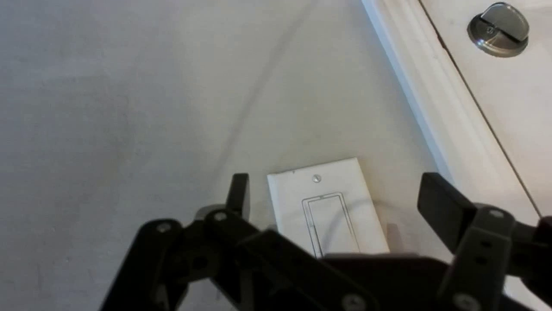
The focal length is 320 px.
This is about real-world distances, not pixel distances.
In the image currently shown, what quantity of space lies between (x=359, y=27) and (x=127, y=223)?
0.293 meters

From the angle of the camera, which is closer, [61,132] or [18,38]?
[61,132]

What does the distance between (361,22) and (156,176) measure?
0.852ft

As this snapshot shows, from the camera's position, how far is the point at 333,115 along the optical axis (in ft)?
0.953

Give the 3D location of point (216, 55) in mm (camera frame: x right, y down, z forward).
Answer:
(-61, -101, 315)

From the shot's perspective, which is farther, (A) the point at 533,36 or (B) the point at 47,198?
(A) the point at 533,36

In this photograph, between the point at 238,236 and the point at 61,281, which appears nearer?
the point at 238,236

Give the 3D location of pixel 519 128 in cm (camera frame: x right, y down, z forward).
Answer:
(22.7, -2.6, 29.8)

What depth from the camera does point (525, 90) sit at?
1.041ft

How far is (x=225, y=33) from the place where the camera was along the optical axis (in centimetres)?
32.6

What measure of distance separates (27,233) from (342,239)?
246 millimetres

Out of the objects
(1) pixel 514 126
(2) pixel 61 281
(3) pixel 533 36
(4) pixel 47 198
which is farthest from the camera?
(3) pixel 533 36

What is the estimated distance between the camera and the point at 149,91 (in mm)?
297

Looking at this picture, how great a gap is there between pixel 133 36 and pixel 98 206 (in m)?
0.174

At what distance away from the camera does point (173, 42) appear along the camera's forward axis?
0.319m

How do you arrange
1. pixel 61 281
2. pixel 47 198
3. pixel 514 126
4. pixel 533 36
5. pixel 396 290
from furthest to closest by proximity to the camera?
pixel 533 36 > pixel 514 126 > pixel 47 198 > pixel 61 281 > pixel 396 290

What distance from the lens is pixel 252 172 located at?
268 mm

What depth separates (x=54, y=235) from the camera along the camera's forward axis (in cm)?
25.0

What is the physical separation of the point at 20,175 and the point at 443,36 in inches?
16.74

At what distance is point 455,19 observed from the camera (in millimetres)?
352

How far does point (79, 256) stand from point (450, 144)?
313mm

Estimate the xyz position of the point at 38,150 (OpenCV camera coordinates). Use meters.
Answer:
(-0.207, -0.005, 0.273)

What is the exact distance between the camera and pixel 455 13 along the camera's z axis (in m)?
0.357
